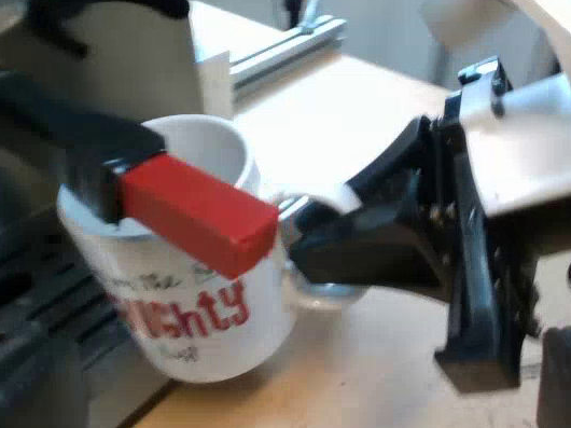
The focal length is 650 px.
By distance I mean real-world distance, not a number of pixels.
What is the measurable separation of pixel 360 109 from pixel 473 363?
1.643ft

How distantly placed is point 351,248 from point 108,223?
93 mm

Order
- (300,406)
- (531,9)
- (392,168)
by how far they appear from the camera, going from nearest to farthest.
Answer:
(531,9), (392,168), (300,406)

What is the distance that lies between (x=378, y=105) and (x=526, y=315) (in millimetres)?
481

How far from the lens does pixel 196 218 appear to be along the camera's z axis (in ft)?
0.596

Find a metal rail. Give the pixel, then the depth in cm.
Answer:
(279,51), 69.4 cm

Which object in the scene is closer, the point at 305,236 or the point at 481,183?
the point at 481,183

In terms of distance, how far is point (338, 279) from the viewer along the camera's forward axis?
267mm

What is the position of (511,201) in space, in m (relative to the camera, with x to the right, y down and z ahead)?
(0.070, -0.004, 0.201)

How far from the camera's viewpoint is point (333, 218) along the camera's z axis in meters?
0.268

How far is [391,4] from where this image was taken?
1.452m

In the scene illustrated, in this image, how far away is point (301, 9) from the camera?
115.7 cm

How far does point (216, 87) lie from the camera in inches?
22.32

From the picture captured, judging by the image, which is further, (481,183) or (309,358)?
(309,358)

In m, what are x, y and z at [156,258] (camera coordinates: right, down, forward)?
(-0.048, 0.017, 0.246)

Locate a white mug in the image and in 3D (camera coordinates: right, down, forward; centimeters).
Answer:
(198, 303), at (-3.5, 3.7, 26.7)

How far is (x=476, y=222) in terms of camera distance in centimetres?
21.1

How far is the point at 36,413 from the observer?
101 mm

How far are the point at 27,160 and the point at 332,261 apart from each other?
11.7cm
